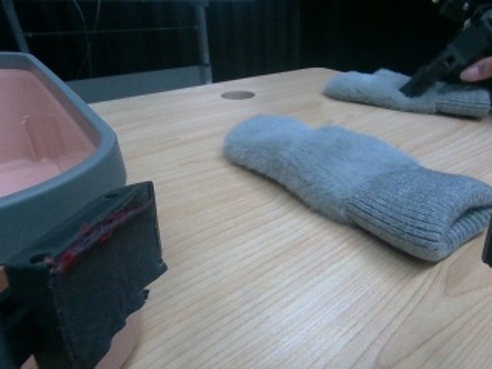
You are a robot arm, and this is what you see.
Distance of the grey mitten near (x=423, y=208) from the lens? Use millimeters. 180 millimeters or so.
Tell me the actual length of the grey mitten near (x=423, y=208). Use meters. Around 0.210 meters, longest side.
